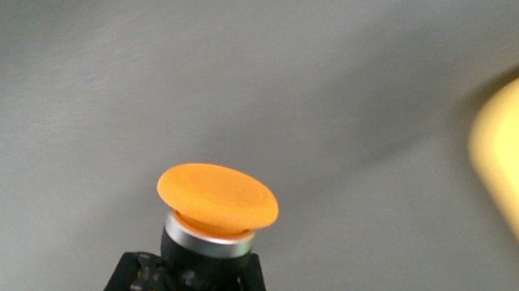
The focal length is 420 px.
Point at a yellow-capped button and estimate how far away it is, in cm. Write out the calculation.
Pixel: (219, 201)
Edge pixels: (159, 180), (276, 219)
Span in pixels = sqrt((276 - 159)**2 + (219 - 180)**2) = 123 px
Real span ~ 3.8 cm
Distance from the camera = focal length * real span / span in pixels = 420 * 3.8 / 123 = 13.0 cm
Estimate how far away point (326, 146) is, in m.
0.27
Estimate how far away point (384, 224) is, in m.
0.28
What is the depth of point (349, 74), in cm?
24.6
